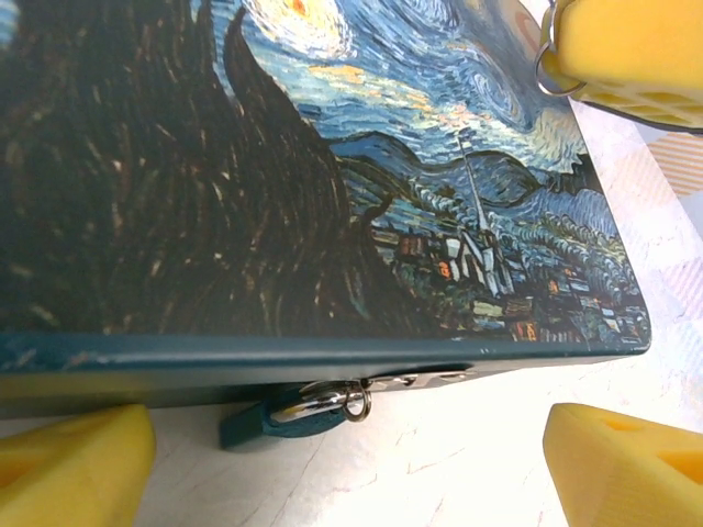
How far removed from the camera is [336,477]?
0.412 feet

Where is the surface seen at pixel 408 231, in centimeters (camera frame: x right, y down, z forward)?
(1.0, -0.5, 6.7)

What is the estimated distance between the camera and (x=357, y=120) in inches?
2.73

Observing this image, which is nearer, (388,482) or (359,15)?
(359,15)

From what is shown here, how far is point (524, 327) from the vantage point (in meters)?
0.078

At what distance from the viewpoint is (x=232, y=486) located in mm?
108

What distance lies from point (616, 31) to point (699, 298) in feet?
1.485

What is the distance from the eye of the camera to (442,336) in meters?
0.064

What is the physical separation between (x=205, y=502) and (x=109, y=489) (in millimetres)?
32

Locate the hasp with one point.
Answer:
(423, 379)

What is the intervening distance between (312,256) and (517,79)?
0.328ft

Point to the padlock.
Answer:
(269, 417)

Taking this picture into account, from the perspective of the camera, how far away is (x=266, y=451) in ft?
0.381

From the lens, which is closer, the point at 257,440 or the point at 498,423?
the point at 257,440

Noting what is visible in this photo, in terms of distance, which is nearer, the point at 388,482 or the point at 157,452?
the point at 157,452

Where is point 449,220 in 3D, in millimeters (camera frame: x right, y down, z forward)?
(18, -8, 75)

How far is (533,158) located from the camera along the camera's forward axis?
10.7cm

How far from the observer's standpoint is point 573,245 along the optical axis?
0.339 feet
